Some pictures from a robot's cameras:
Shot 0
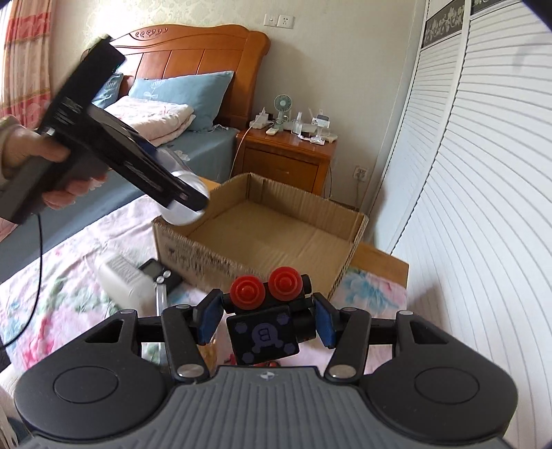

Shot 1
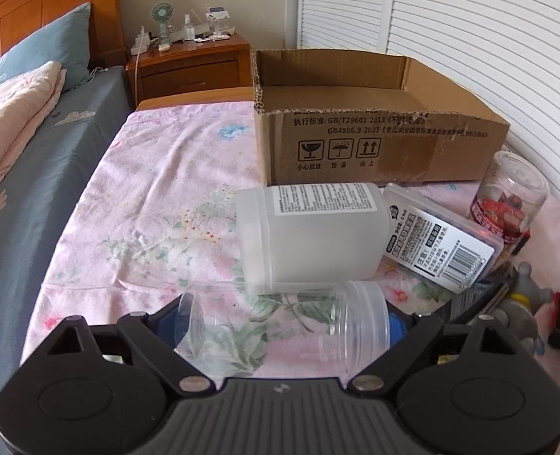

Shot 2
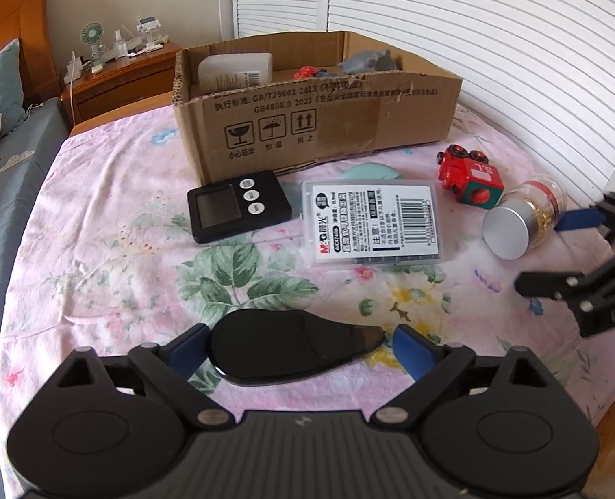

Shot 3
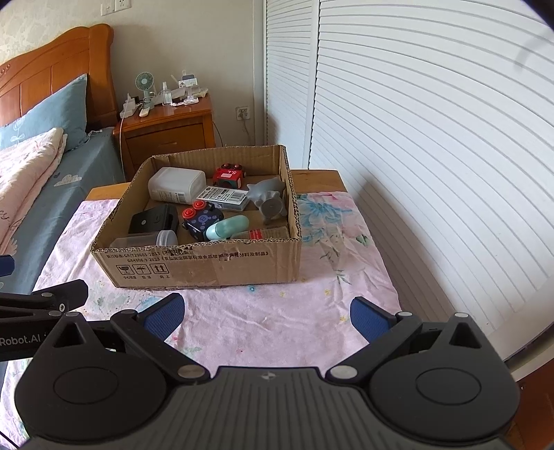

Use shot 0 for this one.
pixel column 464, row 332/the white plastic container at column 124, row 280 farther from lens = Pixel column 464, row 332
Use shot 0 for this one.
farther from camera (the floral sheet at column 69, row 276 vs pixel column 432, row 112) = Pixel column 432, row 112
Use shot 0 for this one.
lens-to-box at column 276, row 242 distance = 44.1 centimeters
